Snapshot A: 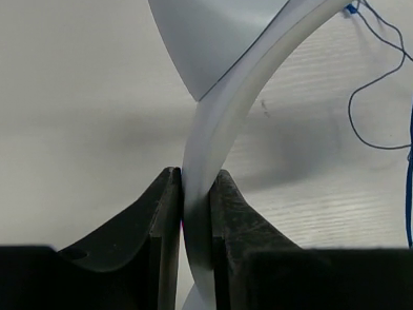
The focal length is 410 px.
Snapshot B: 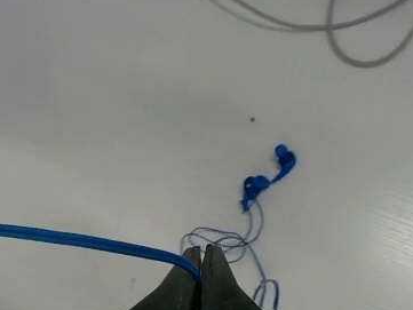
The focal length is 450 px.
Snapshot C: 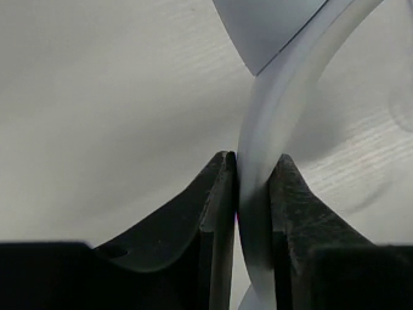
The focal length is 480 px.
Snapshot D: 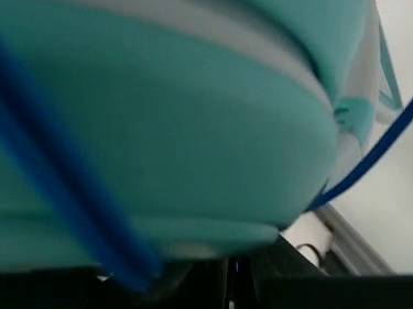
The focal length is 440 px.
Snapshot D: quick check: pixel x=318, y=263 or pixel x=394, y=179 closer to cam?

Pixel x=394, y=179 is the nearer one.

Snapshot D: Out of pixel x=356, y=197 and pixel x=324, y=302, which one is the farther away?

Pixel x=356, y=197, it's more distant.

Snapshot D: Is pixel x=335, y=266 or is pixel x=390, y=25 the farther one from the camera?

Pixel x=335, y=266, by depth.

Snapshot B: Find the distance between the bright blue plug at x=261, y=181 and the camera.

Depth: 38.7 centimeters.

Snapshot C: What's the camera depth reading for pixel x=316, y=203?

The depth is 9.9 centimeters.

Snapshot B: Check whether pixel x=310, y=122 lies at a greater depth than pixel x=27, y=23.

Nope.

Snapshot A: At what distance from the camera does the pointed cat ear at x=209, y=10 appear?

Maybe 10.7 centimeters.

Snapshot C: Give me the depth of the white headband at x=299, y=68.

Depth: 10.8 centimeters.

